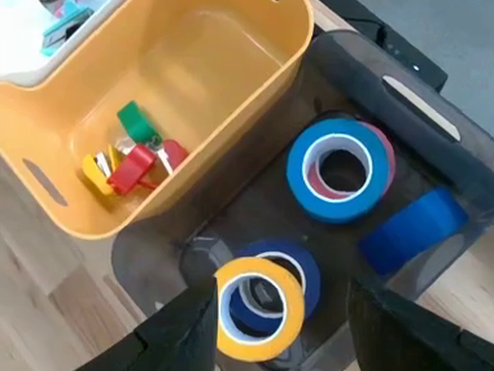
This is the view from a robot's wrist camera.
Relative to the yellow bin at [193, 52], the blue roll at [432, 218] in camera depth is closer.
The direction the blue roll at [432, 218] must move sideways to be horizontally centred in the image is left.
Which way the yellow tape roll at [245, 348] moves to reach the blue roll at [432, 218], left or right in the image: right.
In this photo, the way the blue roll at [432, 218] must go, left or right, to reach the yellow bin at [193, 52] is left.
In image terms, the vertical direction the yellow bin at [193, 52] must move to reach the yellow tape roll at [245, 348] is down.
